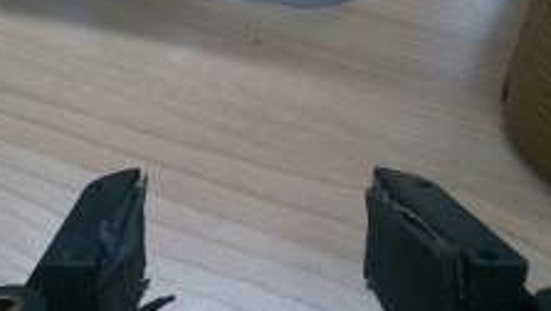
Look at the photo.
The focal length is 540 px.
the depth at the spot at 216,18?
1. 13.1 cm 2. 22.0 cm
2
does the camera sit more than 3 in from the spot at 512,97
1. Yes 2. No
1
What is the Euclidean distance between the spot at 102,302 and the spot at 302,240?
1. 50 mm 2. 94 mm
2
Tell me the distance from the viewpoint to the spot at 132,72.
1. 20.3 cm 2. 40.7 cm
1
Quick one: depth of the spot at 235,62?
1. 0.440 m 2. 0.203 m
2
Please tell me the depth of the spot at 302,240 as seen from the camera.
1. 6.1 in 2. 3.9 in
1
